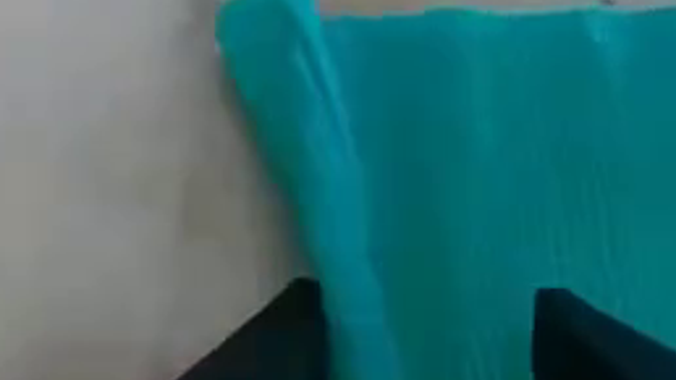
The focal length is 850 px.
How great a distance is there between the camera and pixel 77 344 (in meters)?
0.090

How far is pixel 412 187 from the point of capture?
0.347ft

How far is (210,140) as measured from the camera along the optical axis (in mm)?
100

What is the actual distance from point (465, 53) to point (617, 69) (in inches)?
0.85

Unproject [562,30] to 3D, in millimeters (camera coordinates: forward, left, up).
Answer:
(113, -30, 22)

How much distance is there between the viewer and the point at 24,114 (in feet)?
0.312

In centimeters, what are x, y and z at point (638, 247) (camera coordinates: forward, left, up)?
(11.1, -4.0, -0.8)

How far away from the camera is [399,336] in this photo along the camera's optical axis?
10.2 centimetres

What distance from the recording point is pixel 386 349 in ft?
0.331

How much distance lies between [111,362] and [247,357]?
0.017 meters

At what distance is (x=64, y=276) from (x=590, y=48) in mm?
73

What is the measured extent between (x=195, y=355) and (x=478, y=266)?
3.6cm

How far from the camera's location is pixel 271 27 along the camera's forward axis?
10.3 cm

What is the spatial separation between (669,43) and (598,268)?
0.033 m

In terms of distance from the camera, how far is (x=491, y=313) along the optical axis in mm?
104

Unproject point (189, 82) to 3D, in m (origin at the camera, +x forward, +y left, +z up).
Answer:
(0.102, 0.018, 0.013)

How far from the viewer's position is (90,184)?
95 millimetres

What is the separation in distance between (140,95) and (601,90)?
0.197 feet
